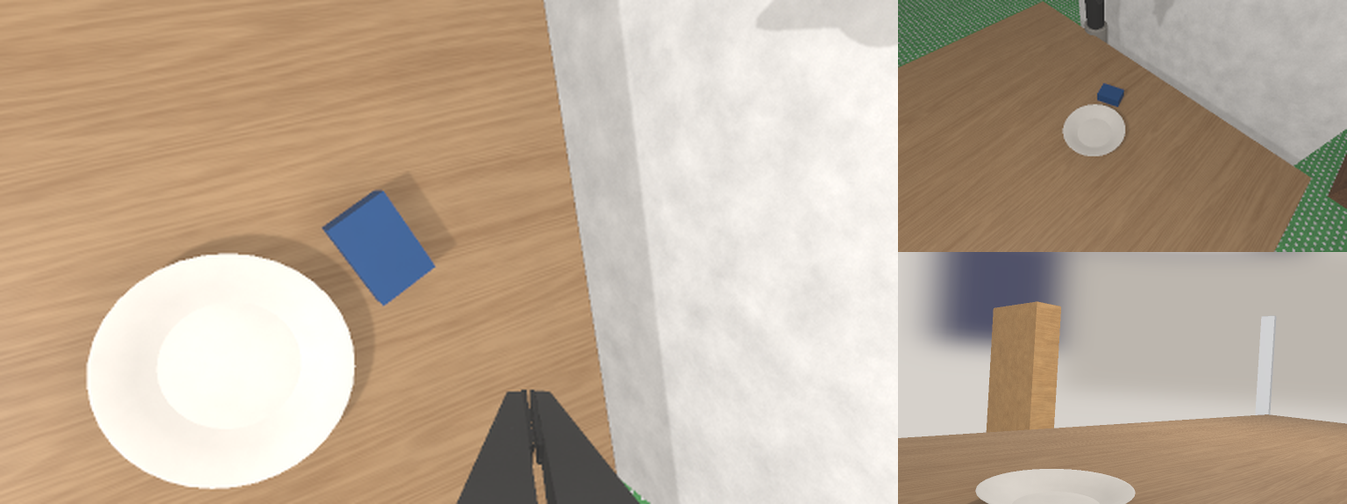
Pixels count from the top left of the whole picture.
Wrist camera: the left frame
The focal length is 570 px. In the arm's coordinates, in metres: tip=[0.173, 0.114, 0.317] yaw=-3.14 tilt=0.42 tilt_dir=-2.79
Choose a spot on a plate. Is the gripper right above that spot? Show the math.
Plate: pixel (220, 371)
Going straight down, the gripper lands at: (343, 253)
Error right in the image ≈ -0.091 m
Error up in the image ≈ -0.084 m
Image right, in the arm's axes = (cos(yaw), sin(yaw)) = (cos(-3.14), sin(-3.14)) = (-1.000, -0.002)
Image up, in the arm's axes = (-sin(yaw), cos(yaw)) = (0.002, -1.000)
Move = error right × image right + error up × image up = -0.091 × (-1.000, -0.002) + (-0.084) × (0.002, -1.000) = (0.091, 0.084) m
Target = tip + move = (0.173, 0.114) + (0.091, 0.084) = (0.264, 0.198) m
Distance to move = √(0.091² + 0.084²) = 0.124 m
Lined up (within 0.02 m)? 0.124 ≥ 0.02, so no
